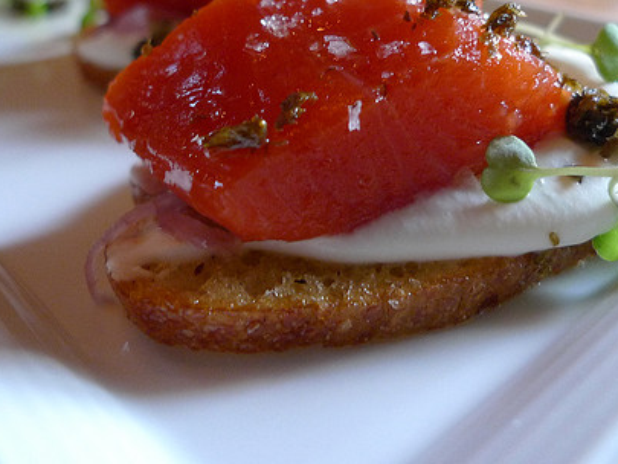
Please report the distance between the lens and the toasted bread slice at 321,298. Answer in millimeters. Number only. 211
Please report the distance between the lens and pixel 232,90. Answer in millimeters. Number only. 218
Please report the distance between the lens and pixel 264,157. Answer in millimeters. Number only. 210
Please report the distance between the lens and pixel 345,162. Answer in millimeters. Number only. 214
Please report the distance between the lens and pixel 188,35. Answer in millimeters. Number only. 226
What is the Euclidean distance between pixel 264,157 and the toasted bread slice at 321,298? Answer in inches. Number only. 1.0
